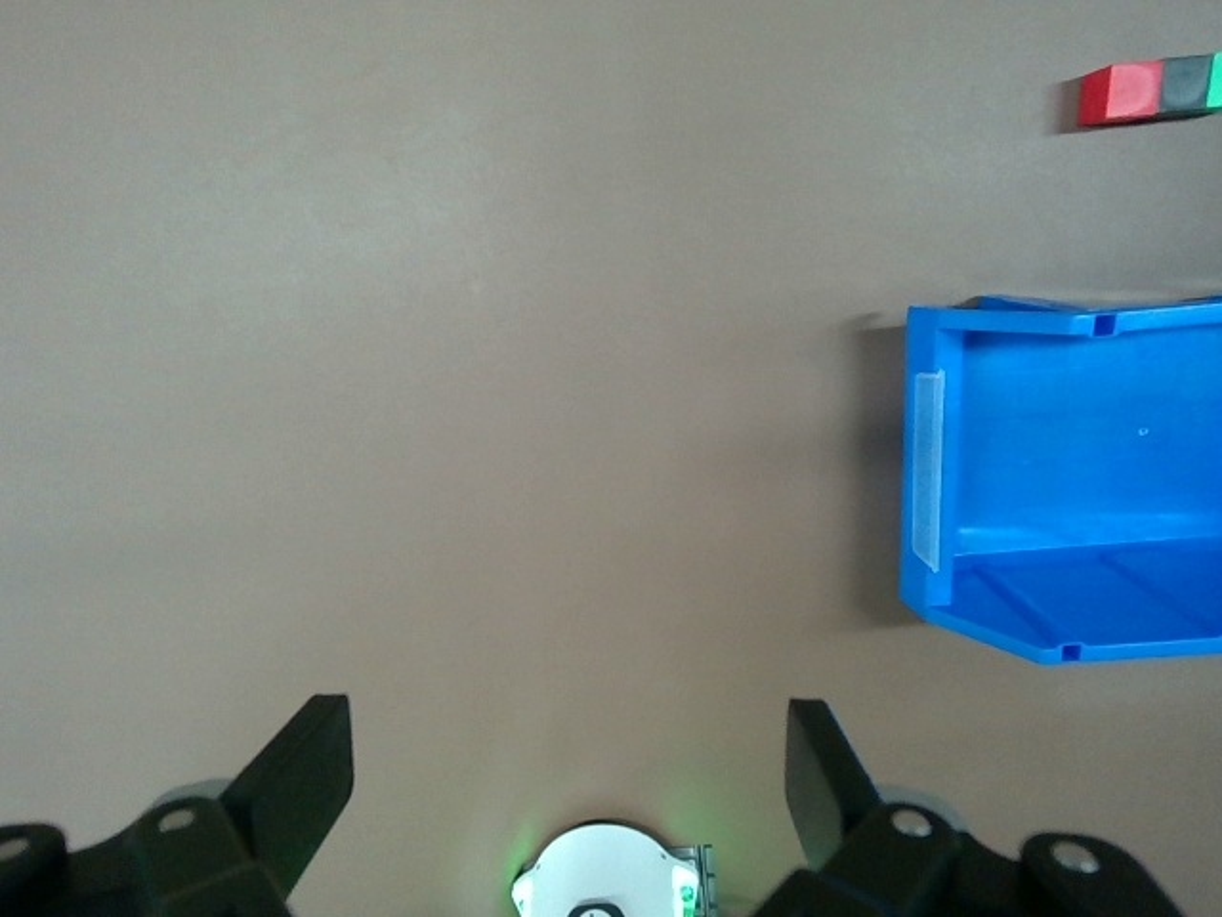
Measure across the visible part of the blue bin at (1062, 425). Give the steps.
True span ≈ 23.9 cm
Edge pixels: (1061, 304), (1061, 661)
Span in the image = 661 - 304 = 357 px
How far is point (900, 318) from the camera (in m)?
0.57
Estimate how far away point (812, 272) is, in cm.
56.0
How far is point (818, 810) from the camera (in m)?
0.12
